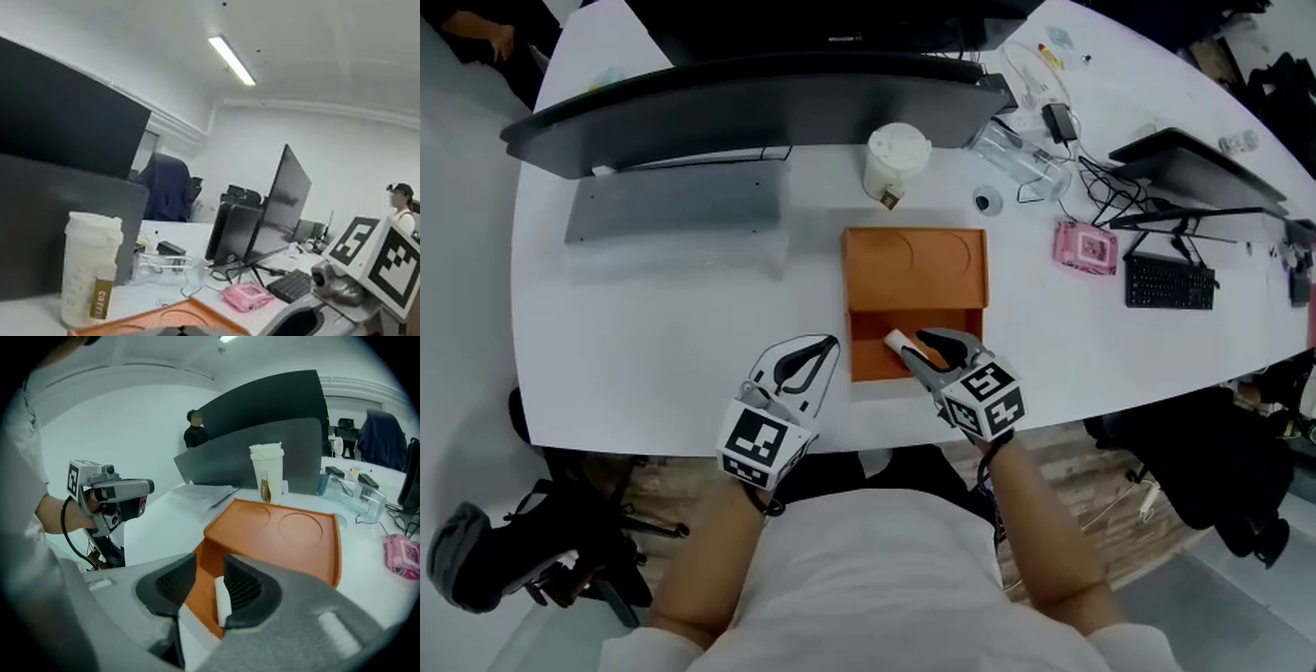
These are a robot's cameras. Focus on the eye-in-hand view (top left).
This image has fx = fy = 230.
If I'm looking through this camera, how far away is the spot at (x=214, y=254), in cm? 82.9 centimeters
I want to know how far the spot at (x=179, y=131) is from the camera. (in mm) 4495 millimeters
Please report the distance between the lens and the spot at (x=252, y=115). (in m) 4.522 meters
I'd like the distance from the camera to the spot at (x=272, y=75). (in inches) 169.2 inches
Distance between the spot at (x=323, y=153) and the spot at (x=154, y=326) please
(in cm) 400.7 centimeters
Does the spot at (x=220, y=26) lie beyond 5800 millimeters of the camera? no
